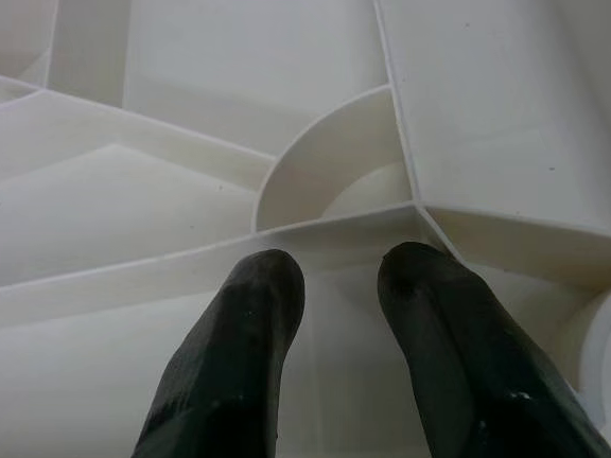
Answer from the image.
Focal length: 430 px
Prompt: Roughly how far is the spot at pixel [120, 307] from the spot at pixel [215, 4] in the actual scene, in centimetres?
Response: 11.9 cm

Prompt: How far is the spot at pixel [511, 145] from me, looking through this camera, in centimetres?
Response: 11.5 cm

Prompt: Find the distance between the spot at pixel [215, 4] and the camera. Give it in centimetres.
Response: 16.8 cm

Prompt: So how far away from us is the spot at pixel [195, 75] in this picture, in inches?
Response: 6.2 in

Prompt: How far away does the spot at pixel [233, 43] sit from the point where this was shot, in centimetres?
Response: 15.8 cm

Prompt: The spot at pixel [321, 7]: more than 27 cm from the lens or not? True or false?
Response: false

